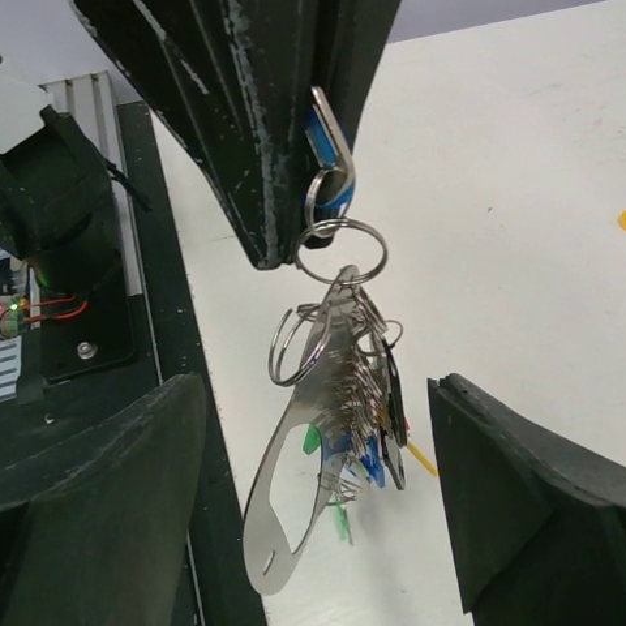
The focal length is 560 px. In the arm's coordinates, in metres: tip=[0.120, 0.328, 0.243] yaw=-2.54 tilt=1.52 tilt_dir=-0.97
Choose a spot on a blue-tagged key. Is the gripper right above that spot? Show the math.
Blue-tagged key: pixel (326, 146)
Where the gripper would land: (340, 579)
Error right in the picture ≈ 0.006 m, after correcting for the viewing angle (in raw pixels, the point is left of the landing spot)
Error up in the picture ≈ 0.020 m
Picture right, in the arm's axes = (cos(yaw), sin(yaw)) = (cos(-2.54), sin(-2.54)) = (-0.824, -0.566)
Picture up, in the arm's axes = (-sin(yaw), cos(yaw)) = (0.566, -0.824)
Move = error right × picture right + error up × picture up = 0.006 × (-0.824, -0.566) + 0.020 × (0.566, -0.824) = (0.006, -0.020) m
Goal = tip + move = (0.120, 0.328) + (0.006, -0.020) = (0.126, 0.308) m
Distance to move = √(0.006² + (-0.020)²) = 0.021 m
Lined up (within 0.02 m)? 0.021 ≥ 0.02, so no
